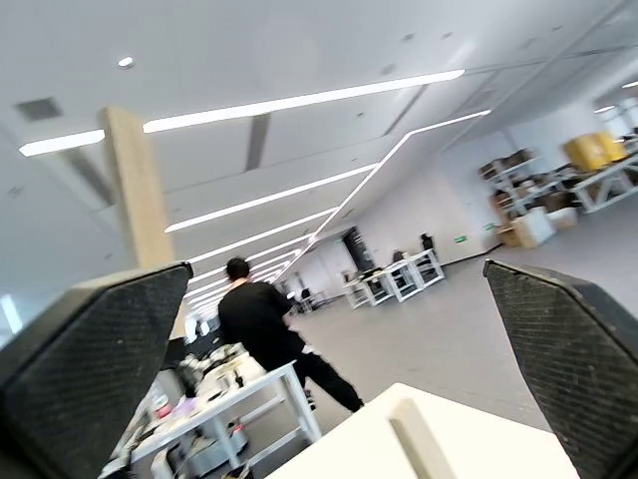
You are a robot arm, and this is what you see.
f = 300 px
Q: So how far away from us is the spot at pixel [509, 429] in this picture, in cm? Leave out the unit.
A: 52.4
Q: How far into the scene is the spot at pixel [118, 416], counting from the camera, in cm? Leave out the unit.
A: 6.4
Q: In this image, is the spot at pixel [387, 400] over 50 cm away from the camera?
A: Yes.
